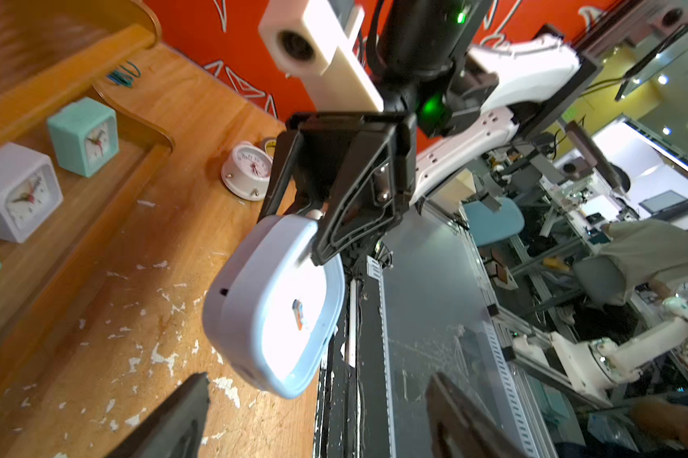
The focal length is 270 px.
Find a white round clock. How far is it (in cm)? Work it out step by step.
Location: (247, 167)
Opposite edges: (235, 194), (262, 150)
Apparent size = √((262 - 235)² + (194 - 150)²) = 52 px
True size ≈ 9.0 cm
Depth = focal length × true size / apparent size = 270 × 9.0 / 52 = 46.7 cm
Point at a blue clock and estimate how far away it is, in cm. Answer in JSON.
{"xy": [84, 125], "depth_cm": 28.1}
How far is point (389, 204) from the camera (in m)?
0.20
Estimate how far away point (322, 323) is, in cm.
22.1
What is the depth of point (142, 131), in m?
0.38
